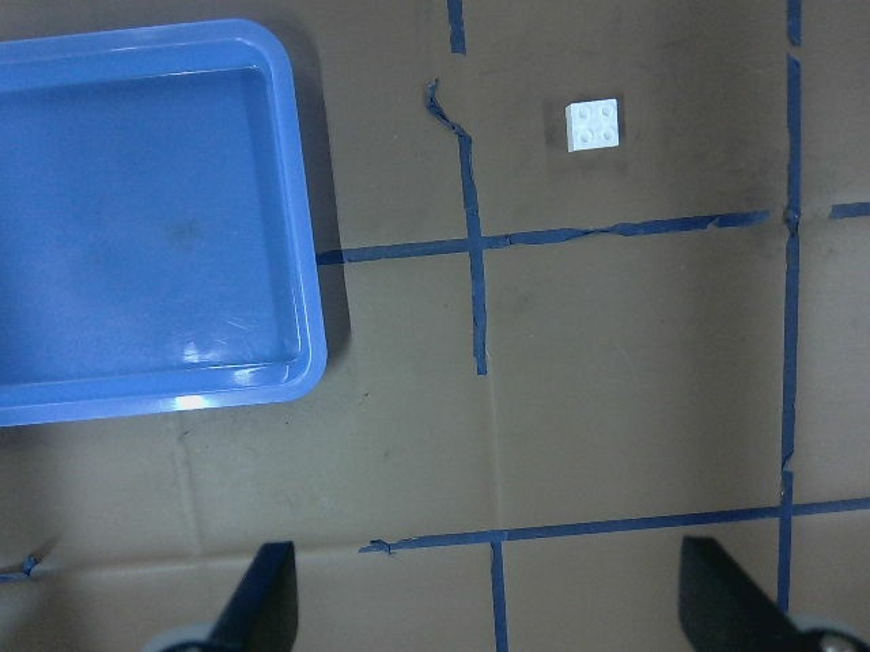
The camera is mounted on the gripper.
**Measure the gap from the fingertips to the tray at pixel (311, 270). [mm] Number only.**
323

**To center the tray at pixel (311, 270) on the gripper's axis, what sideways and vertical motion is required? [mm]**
103 to the left, 70 up

